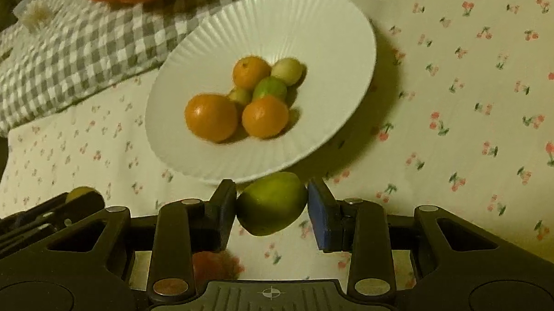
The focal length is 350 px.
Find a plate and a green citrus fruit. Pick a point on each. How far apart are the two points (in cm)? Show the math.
Plate: pixel (318, 16), depth ≈ 30.9 cm
Green citrus fruit: pixel (272, 203), depth ≈ 12.8 cm
Difference across the image ≈ 12.6 cm
Depth difference = 30.9 - 12.8 = 18.1 cm
Distance = sqrt(difference across the image^2 + depth difference^2) = sqrt(12.6^2 + 18.1^2) = 22.1 cm
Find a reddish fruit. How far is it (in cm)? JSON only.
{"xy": [215, 265], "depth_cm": 21.4}
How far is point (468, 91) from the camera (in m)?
0.23
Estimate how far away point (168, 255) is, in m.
0.07
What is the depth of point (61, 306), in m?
0.04
